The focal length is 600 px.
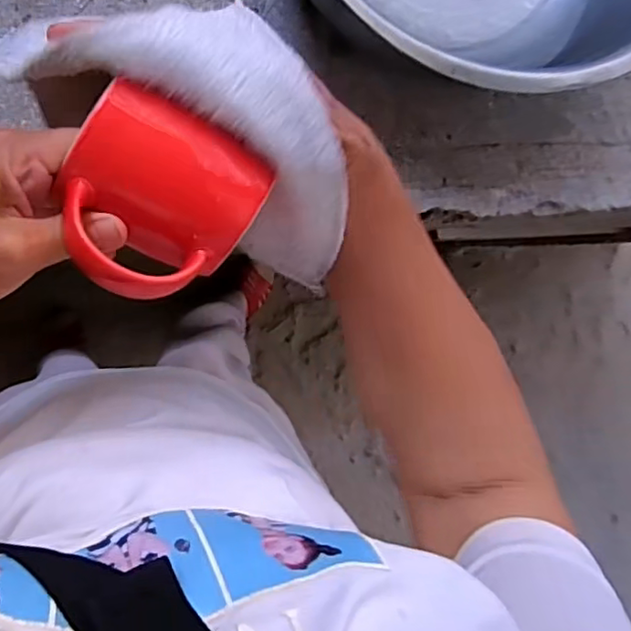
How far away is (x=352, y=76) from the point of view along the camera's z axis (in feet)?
1.687

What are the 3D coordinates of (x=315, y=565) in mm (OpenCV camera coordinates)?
(-4, 86, 226)

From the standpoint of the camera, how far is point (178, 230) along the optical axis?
0.251m

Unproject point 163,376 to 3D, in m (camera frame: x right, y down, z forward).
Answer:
(-0.110, 0.042, 0.414)

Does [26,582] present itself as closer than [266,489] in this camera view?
Yes

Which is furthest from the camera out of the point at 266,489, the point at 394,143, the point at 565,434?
the point at 565,434

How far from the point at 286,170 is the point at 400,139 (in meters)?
0.305

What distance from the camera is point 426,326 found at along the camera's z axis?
337 mm

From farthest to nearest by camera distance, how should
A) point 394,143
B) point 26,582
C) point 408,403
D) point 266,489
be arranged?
point 394,143
point 408,403
point 266,489
point 26,582

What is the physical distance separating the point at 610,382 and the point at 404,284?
1.250 m

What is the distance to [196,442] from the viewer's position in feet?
0.957

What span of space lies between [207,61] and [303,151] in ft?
0.180

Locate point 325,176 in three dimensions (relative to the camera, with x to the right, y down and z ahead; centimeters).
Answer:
(0.2, -6.1, 26.0)

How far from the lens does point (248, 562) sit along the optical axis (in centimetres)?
22.7

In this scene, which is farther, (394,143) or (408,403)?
(394,143)

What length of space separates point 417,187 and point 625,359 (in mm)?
1069

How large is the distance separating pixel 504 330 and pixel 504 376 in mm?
1017

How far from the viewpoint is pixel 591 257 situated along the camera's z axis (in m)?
1.441

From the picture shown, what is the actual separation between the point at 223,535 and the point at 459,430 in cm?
15.3

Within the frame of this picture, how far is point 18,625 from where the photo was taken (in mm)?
178

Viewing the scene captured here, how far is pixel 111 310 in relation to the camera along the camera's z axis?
3.734ft

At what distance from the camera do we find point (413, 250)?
1.069ft
